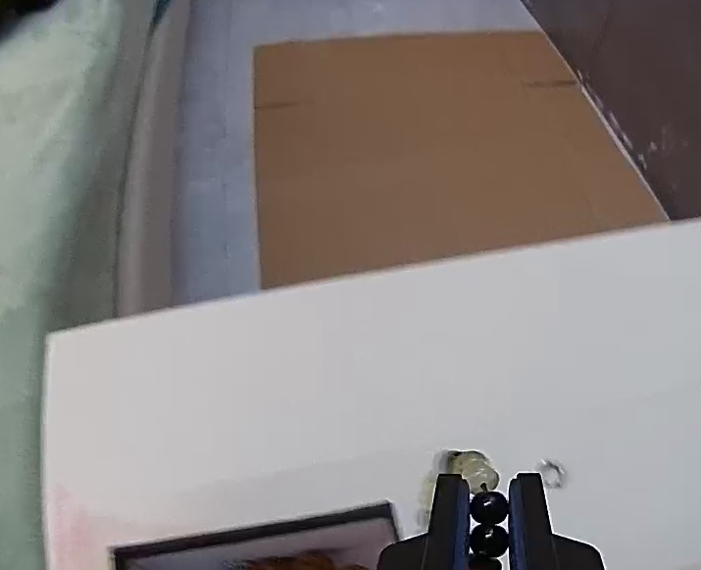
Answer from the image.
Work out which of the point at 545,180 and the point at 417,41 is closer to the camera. The point at 545,180.
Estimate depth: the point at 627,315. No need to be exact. Around 12 inches.
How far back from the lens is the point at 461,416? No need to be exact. Around 11 inches.
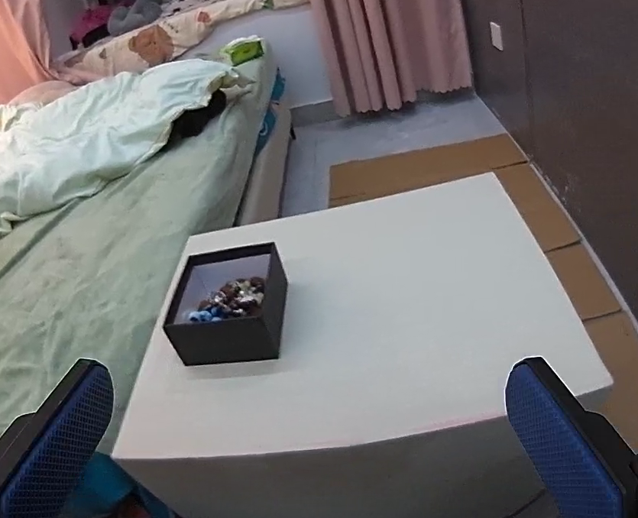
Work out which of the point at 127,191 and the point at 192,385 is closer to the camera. The point at 192,385.
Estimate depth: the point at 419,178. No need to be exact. Around 59 inches.
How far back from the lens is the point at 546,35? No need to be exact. Around 39 inches.
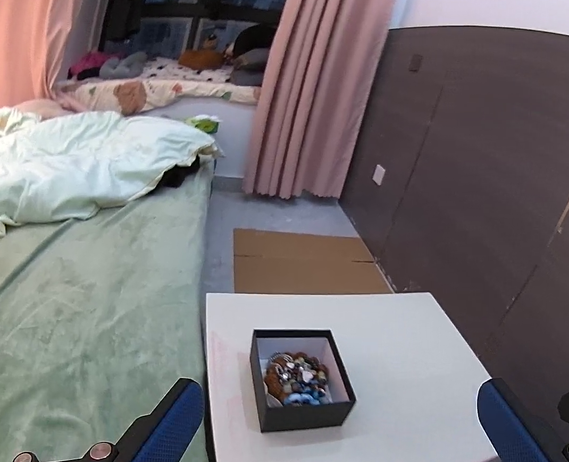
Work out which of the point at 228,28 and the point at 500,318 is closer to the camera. The point at 500,318.
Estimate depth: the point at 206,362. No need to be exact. Around 16 inches.
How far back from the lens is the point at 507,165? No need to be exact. Around 31 inches.
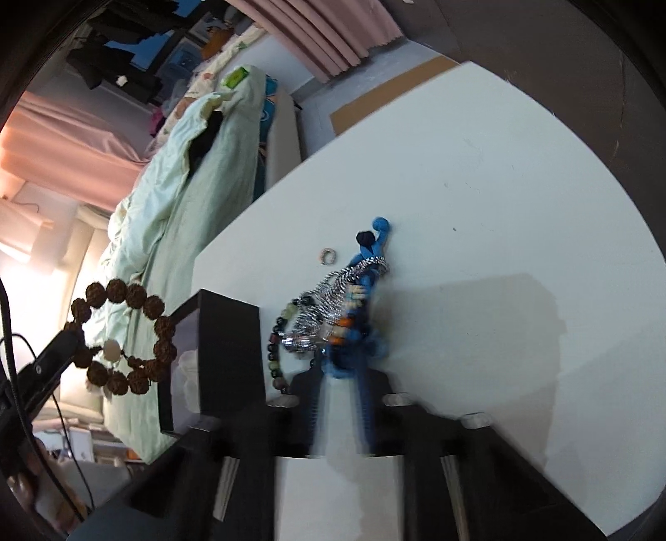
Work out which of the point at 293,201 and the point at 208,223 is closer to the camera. The point at 293,201.
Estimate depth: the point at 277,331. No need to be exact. Around 8 inches.
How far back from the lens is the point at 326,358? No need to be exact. Around 5 inches.
